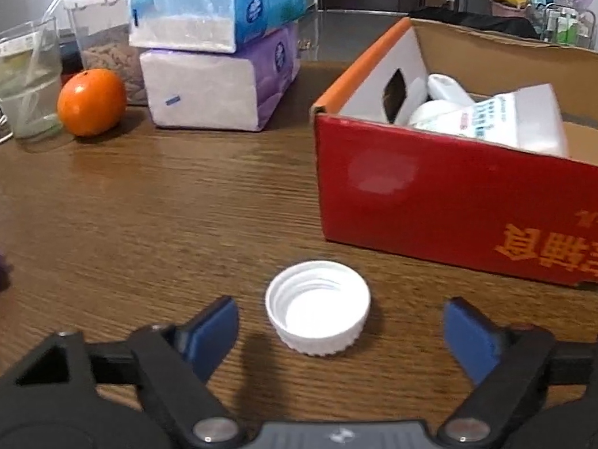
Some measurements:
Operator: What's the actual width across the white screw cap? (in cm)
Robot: 4.3 cm.
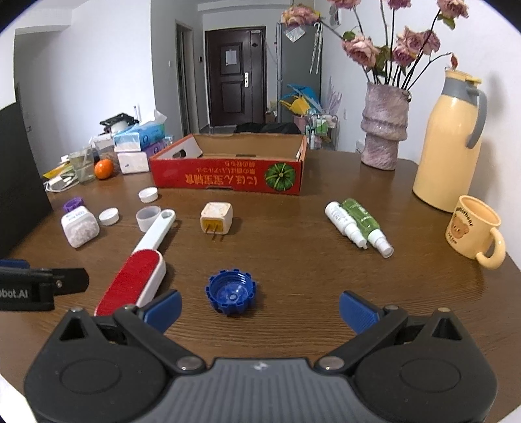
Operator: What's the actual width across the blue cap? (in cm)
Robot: 5.5 cm.
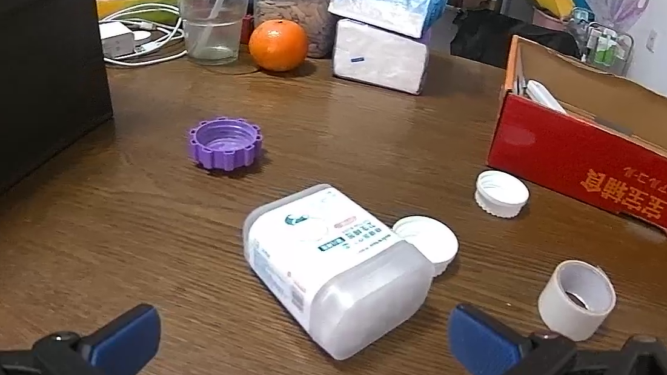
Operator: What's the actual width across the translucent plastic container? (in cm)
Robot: 9.1 cm.
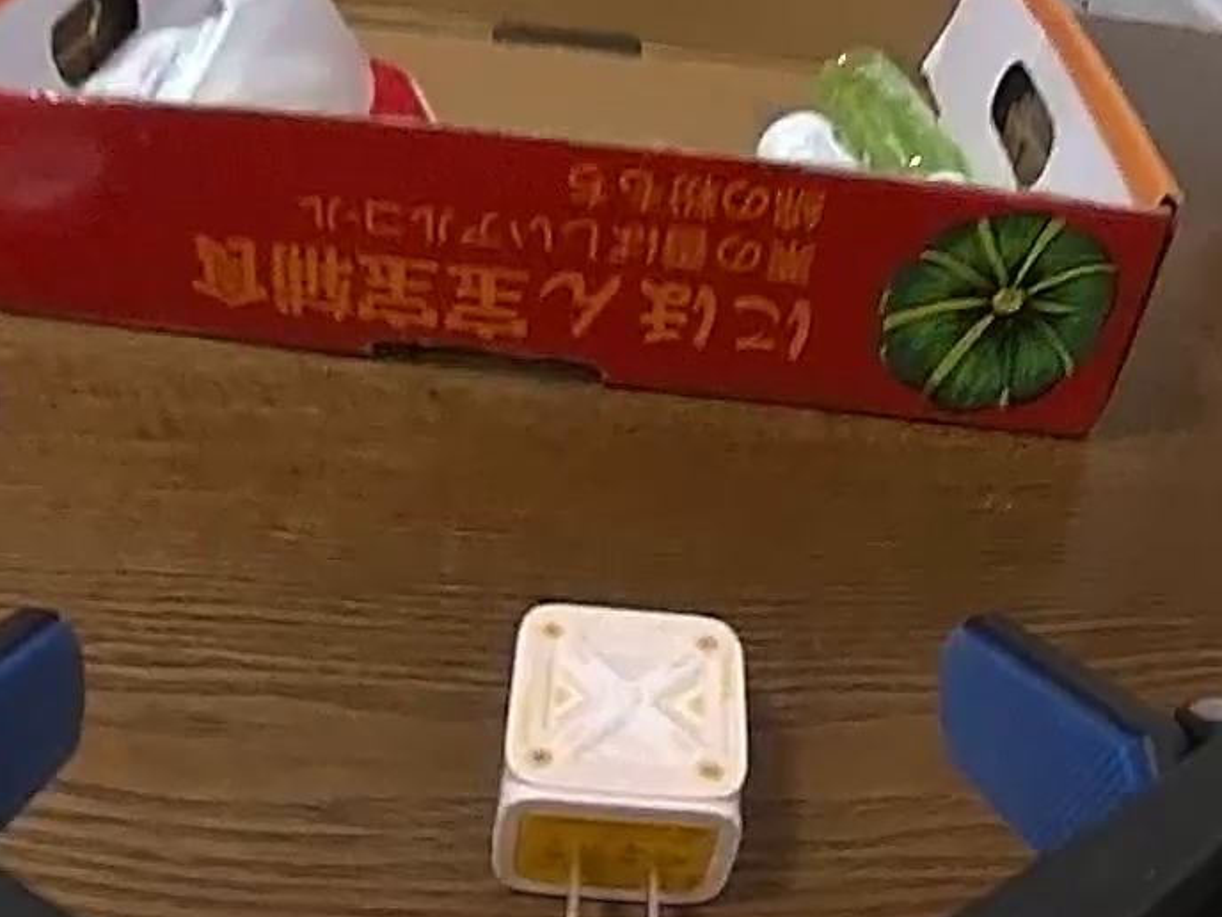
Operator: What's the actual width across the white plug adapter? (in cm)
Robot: 4.0 cm.
